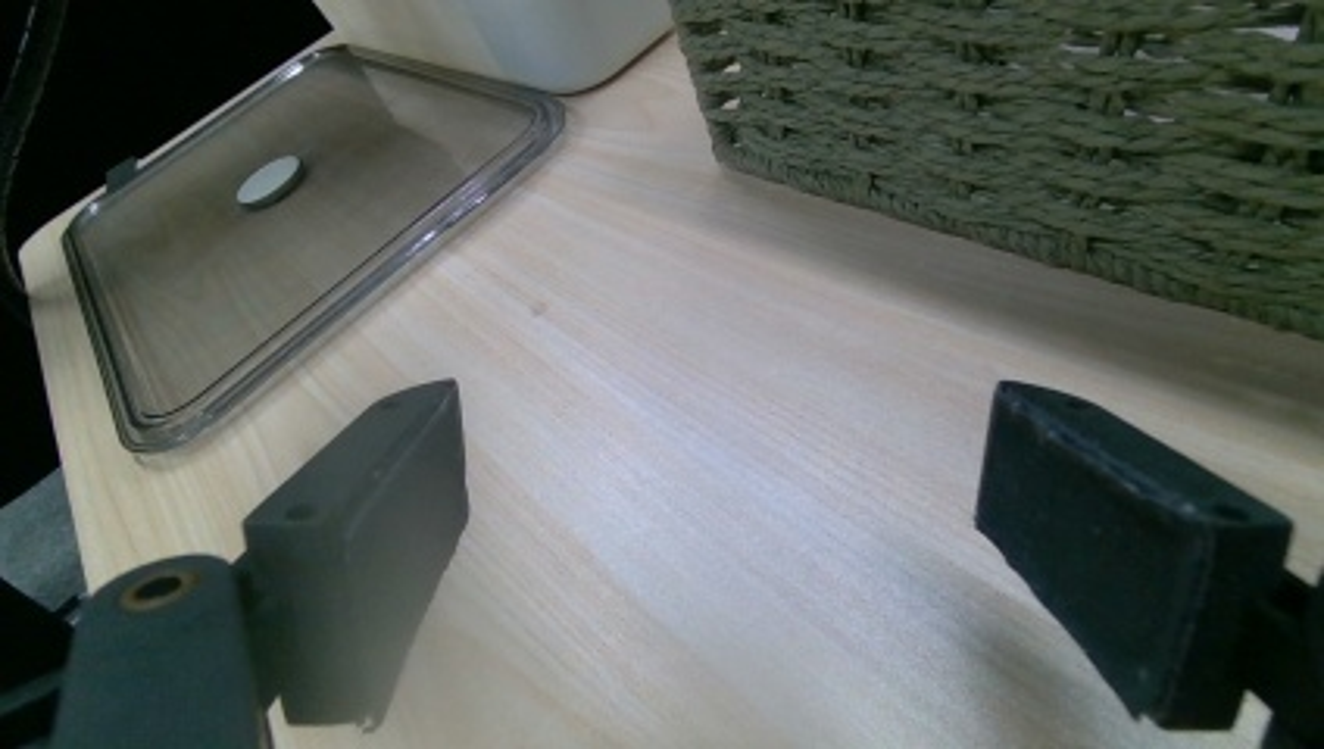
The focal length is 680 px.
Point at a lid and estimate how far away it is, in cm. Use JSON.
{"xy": [301, 201], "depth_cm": 32.0}
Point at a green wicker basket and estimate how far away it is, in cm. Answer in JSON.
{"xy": [1081, 132], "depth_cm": 13.1}
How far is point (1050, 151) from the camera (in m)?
0.139
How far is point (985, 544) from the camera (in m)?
0.125
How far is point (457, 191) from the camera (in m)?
0.258
